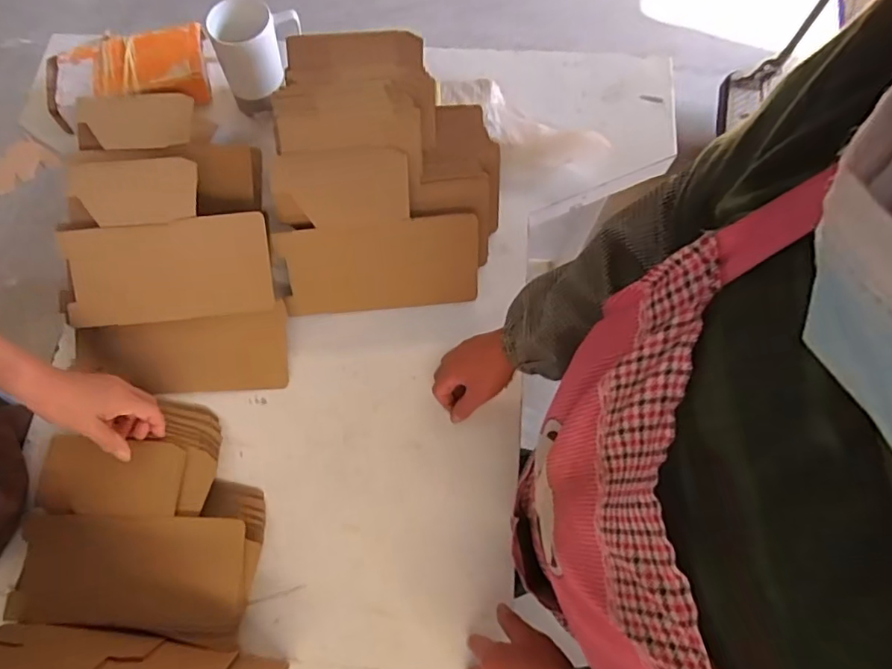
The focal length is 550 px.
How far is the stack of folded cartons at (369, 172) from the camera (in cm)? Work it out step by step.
Edge pixels: (384, 32), (384, 310)
Real size ≈ 34.2 cm
Apparent size = 310 - 32 = 278 px
Distance = focal length * real size / apparent size = 550 * 34.2 / 278 = 67.7 cm
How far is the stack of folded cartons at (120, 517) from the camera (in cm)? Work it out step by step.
Edge pixels: (24, 524), (265, 524)
Real size ≈ 27.1 cm
Apparent size = 265 - 24 = 241 px
Distance = focal length * real size / apparent size = 550 * 27.1 / 241 = 61.8 cm
